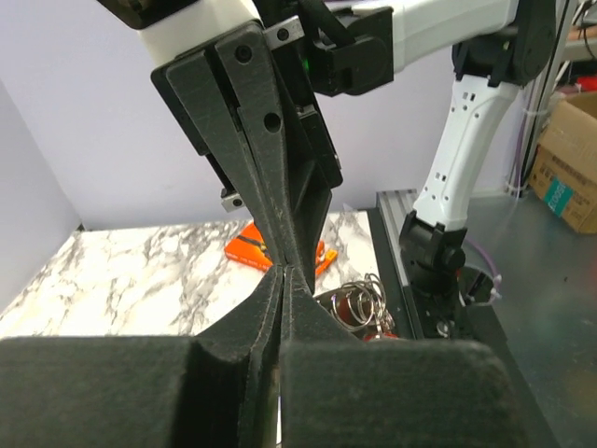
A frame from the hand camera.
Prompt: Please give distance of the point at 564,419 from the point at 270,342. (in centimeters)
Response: About 51.5 cm

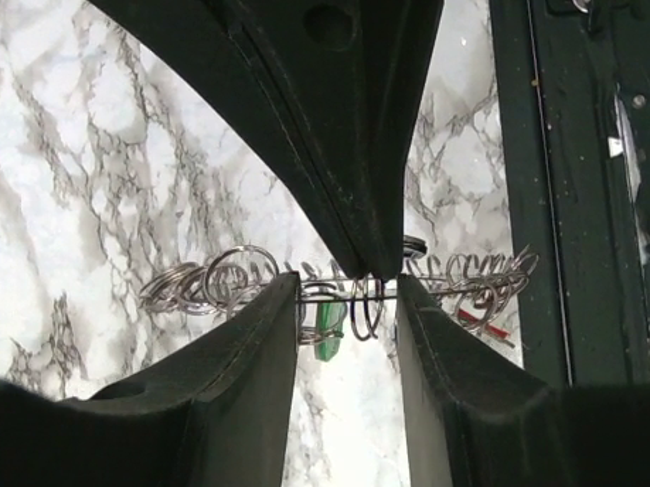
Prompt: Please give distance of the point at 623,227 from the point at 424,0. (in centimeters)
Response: About 36.7 cm

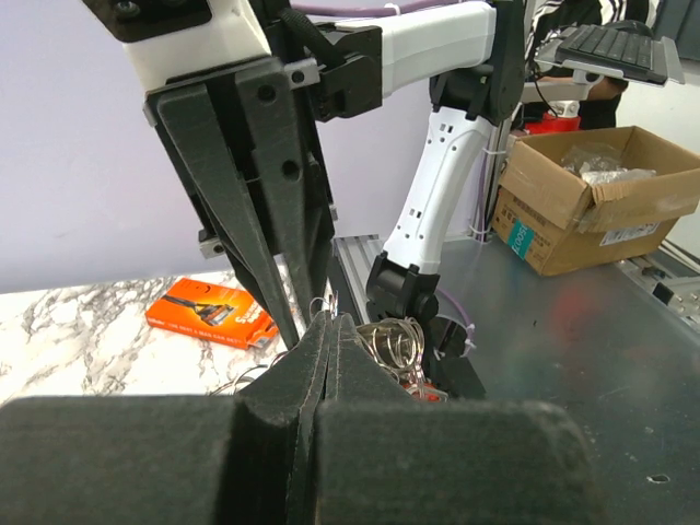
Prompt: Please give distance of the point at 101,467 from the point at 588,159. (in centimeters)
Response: About 94.2 cm

